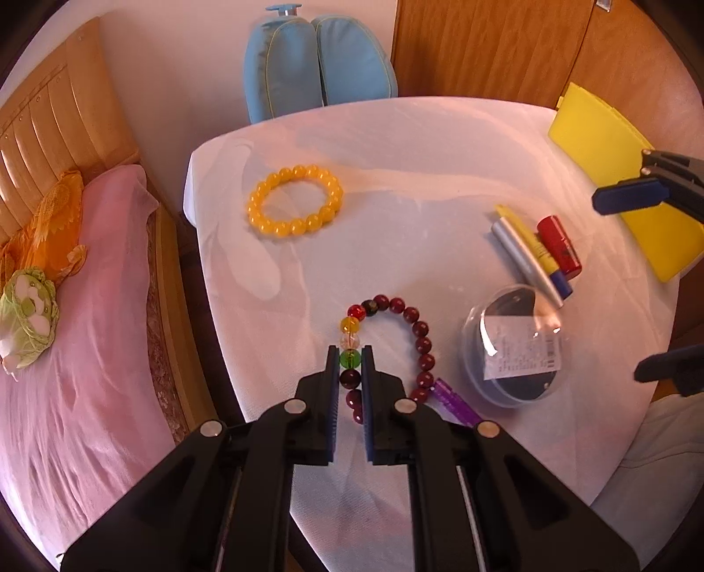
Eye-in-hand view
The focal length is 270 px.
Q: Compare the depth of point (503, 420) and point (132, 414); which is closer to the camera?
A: point (503, 420)
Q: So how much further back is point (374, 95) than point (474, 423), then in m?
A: 0.50
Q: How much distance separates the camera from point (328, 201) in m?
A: 0.19
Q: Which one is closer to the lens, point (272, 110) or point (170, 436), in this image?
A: point (170, 436)
